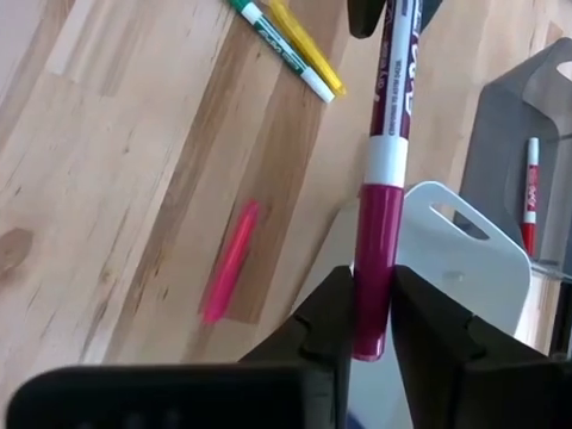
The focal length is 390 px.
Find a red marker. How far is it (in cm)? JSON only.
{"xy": [236, 250], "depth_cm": 26.8}
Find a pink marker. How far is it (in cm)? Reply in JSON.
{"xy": [381, 194], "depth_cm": 9.8}
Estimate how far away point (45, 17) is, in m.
0.229
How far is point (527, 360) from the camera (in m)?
0.056
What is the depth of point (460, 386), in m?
0.058
